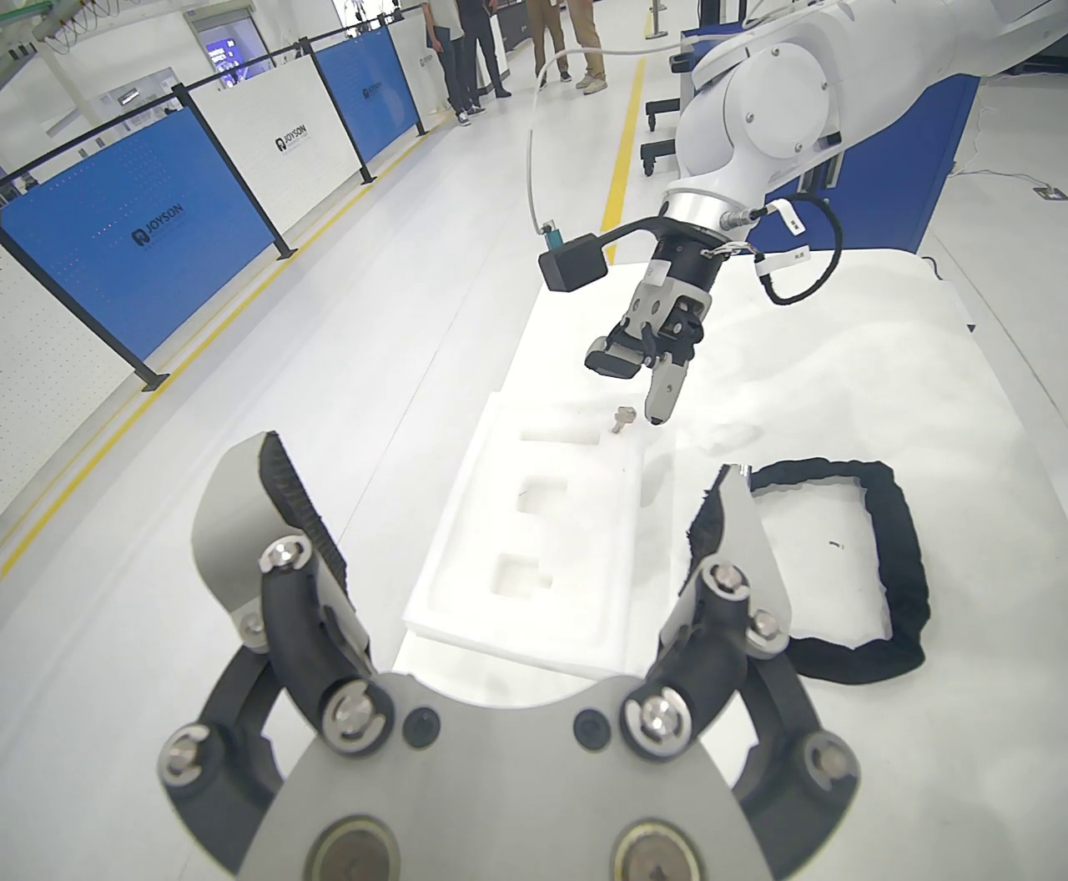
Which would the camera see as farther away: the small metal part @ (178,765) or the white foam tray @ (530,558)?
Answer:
The white foam tray.
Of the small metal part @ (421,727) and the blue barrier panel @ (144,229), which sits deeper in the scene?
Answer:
The blue barrier panel.
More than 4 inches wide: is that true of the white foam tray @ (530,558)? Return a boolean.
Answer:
True
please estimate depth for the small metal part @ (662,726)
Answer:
2.1 inches.
